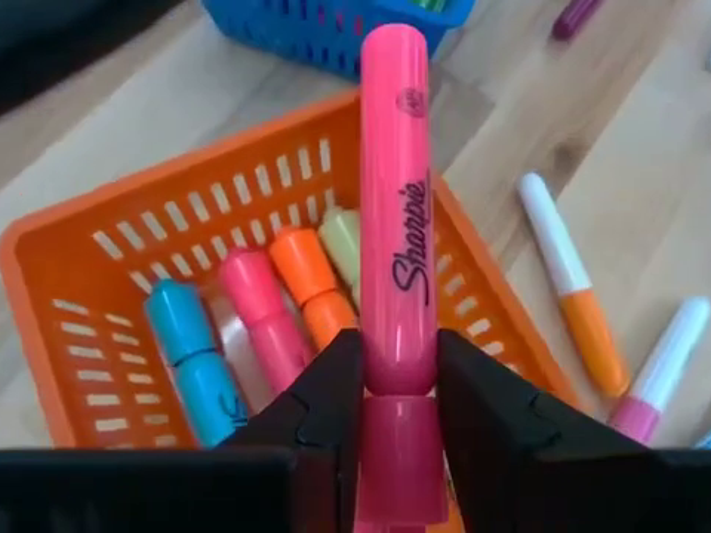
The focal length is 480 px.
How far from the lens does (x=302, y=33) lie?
0.187m

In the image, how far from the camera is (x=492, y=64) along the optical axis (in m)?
0.219

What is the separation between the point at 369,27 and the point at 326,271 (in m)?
0.088

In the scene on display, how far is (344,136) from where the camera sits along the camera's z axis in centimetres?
14.9

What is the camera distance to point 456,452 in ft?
0.281

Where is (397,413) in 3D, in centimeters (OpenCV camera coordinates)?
(0.8, 2.8, 8.9)

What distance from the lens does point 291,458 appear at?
35 mm

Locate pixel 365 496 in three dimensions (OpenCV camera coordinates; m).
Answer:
(0.002, 0.043, 0.088)

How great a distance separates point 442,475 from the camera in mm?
89

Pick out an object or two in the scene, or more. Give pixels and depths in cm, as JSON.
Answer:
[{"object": "pink highlighter marker", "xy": [396, 193], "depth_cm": 10.4}, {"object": "orange basket", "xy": [73, 259], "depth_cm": 13.6}]

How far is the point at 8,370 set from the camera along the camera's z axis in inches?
6.54

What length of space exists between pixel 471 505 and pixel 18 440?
0.156m

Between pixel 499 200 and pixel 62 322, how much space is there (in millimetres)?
160

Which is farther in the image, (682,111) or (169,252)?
(682,111)

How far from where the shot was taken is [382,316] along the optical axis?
98 mm

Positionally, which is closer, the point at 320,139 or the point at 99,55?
the point at 320,139

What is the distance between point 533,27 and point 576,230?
4.08 inches

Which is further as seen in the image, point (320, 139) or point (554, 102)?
point (554, 102)
